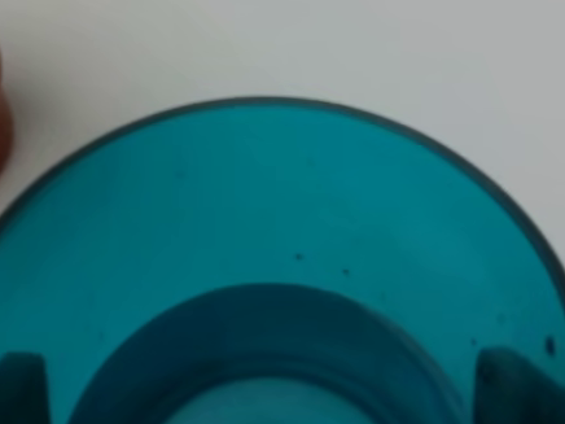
Prompt: What's the camera's distance to the spot at pixel 310,31? Give it in inches. Round it.
Response: 10 inches

Prompt: distance from camera to the spot at pixel 198,64? Give it in inches. Round it.
Response: 10 inches

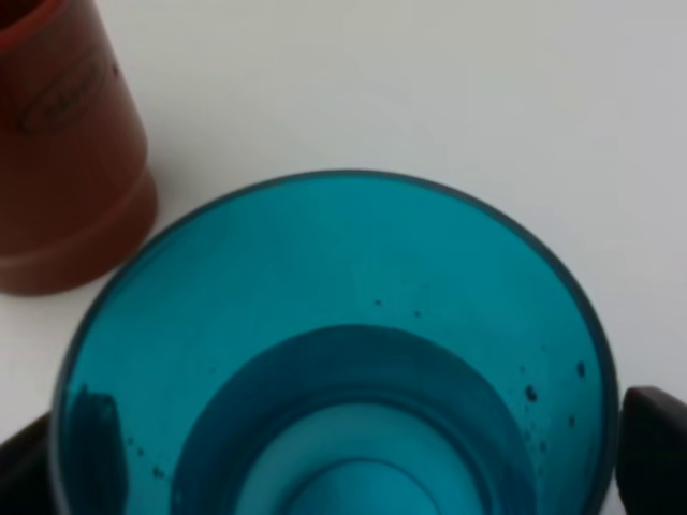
Prompt: What's the camera's distance to the spot at pixel 543,33? Give it in inches. Round it.
Response: 11 inches

Prompt: distance from camera to the spot at pixel 119,185? Give it in inches. Round it.
Response: 8 inches

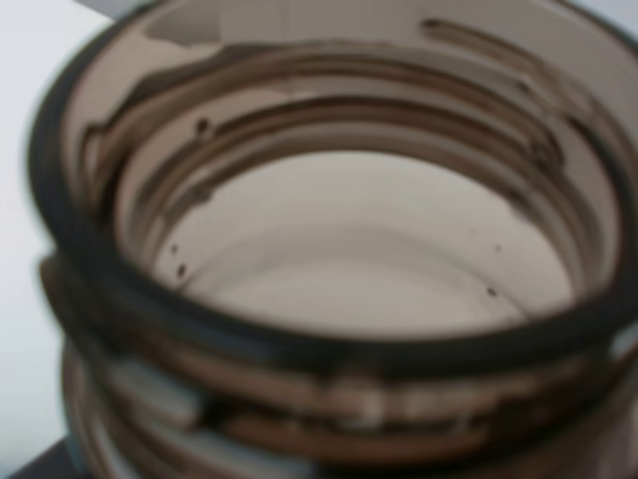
Prompt: What's the camera's distance to the spot at pixel 23,179? Give it in inches. Round it.
Response: 13 inches

Prompt: distance from camera to the spot at pixel 9,456? Give it in inches. Round it.
Response: 10 inches

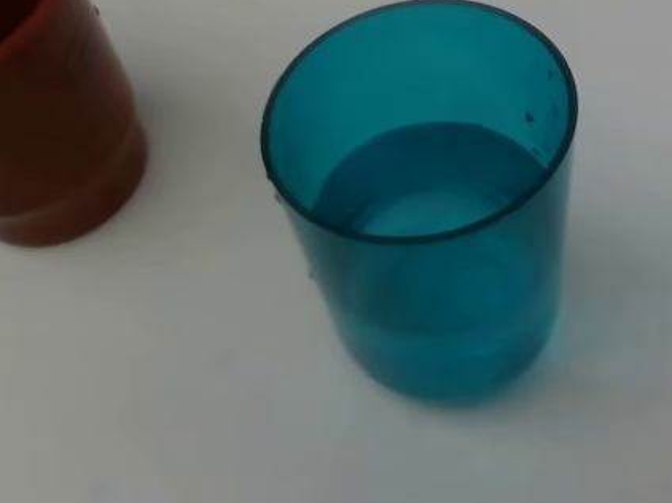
Prompt: What's the camera's distance to the spot at pixel 183,373? Give it in inches. Round it.
Response: 12 inches

Prompt: distance from camera to the spot at pixel 414,177? Give it in inches. Round it.
Response: 11 inches

